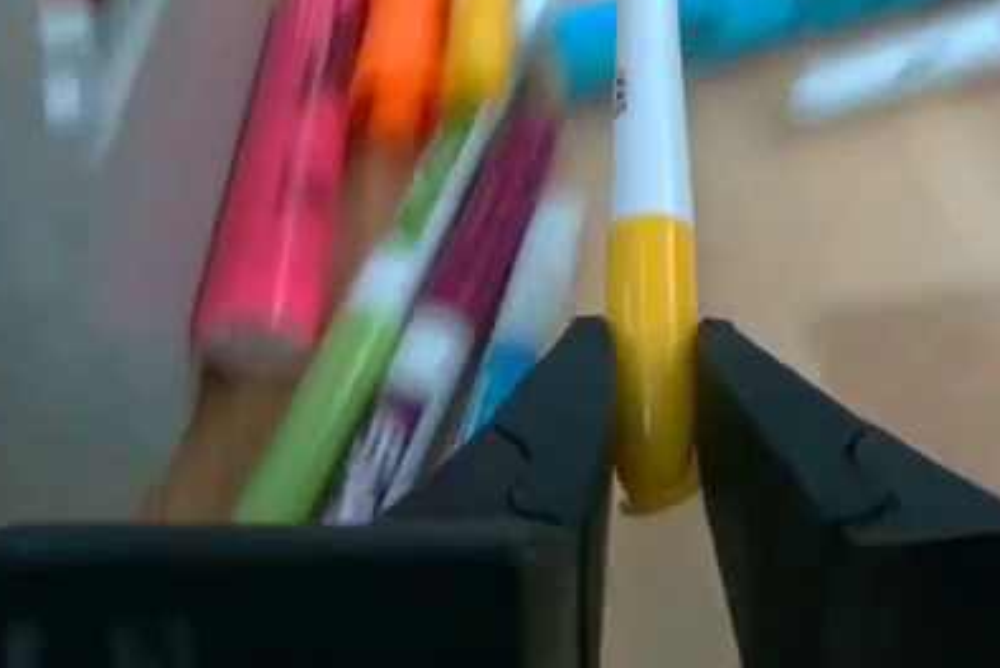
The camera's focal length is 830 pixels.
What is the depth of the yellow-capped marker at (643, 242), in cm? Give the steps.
True size ≈ 1.2 cm
Edge pixels: (607, 244), (693, 240)
Size in the image = √((693 - 607)² + (244 - 240)²) = 86 px
Depth = focal length × true size / size in the image = 830 × 1.2 / 86 = 11.6 cm
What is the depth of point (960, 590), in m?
0.045
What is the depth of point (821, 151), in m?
0.163
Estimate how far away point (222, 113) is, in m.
0.137
